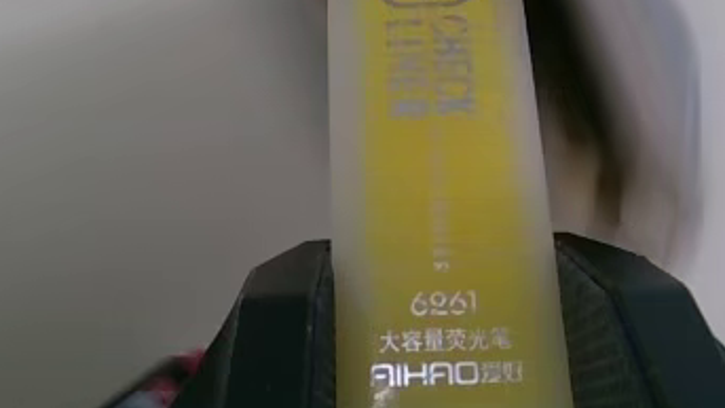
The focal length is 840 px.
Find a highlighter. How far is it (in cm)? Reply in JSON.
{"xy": [453, 354], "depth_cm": 8.4}
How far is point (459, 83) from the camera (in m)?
0.10
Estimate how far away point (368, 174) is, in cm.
9.3
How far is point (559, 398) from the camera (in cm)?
8.3
